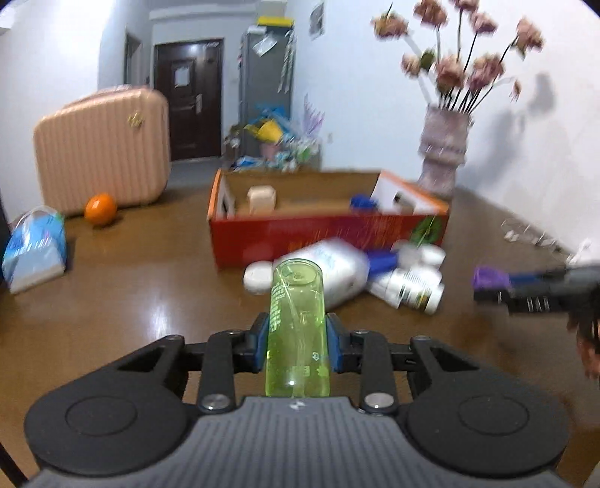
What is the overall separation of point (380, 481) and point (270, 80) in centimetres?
320.9

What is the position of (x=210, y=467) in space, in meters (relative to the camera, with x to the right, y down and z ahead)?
(-0.015, 0.038, 0.036)

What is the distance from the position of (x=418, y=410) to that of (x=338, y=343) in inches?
2.04

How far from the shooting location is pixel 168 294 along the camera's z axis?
28.6 cm

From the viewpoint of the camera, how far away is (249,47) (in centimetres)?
238.3

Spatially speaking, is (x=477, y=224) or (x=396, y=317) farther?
(x=477, y=224)

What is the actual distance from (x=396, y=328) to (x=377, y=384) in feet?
0.70

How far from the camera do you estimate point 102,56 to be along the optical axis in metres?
1.68

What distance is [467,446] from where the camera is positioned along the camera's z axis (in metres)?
0.04

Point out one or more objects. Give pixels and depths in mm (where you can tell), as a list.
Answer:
- clear green bottle (296,323)
- beige block (261,199): 482 mm
- box (323,233): 332 mm
- blue pack (34,252)
- pink suitcase (101,150): 418 mm

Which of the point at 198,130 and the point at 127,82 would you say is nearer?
the point at 127,82

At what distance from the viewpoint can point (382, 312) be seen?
0.918 feet

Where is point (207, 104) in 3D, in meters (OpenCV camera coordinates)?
(-1.500, -2.390, 3.992)

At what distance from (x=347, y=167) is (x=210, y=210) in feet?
5.07

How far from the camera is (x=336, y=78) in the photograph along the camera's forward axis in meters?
1.69

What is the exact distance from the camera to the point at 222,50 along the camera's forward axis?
3.57 meters

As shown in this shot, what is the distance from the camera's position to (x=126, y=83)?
2.66 m

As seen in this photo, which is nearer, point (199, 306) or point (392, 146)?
point (199, 306)
